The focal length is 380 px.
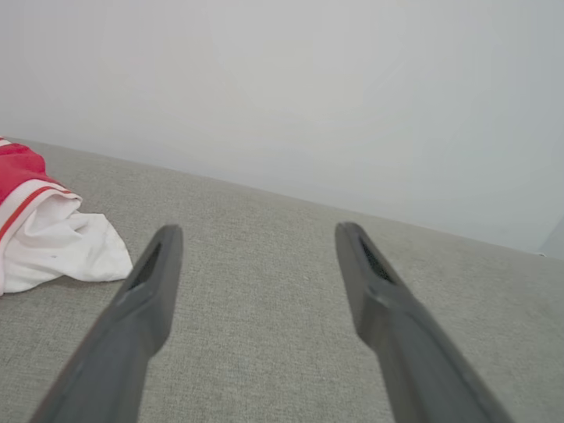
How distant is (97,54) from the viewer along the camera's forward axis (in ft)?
1.531

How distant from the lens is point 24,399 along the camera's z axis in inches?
7.90

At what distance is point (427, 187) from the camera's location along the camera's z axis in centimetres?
65.8

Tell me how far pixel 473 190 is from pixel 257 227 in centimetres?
47.8

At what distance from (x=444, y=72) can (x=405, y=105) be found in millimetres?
71

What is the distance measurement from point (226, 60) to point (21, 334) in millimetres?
394

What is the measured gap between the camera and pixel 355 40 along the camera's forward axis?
507mm

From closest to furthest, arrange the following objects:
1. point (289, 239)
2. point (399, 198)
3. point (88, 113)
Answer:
point (289, 239) < point (88, 113) < point (399, 198)

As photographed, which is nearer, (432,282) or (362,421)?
(362,421)

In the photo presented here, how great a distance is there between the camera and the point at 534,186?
0.692 metres

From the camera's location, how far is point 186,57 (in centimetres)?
48.5

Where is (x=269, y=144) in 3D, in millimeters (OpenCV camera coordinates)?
(-18, -101, 572)

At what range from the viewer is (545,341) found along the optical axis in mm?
317

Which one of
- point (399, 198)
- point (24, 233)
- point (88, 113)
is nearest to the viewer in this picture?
point (24, 233)

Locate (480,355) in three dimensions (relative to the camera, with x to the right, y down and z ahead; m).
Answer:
(0.142, 0.103, 0.290)

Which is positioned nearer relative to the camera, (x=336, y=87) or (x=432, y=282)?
(x=432, y=282)

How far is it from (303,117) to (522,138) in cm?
36.8

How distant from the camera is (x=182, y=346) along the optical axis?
0.243 meters

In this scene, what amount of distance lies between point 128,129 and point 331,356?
16.56 inches

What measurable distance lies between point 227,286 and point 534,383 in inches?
8.89

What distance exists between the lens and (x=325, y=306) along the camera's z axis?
29.4 cm

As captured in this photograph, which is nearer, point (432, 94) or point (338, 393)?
point (338, 393)

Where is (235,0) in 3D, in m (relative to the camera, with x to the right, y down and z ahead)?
(-0.057, -0.265, 0.457)
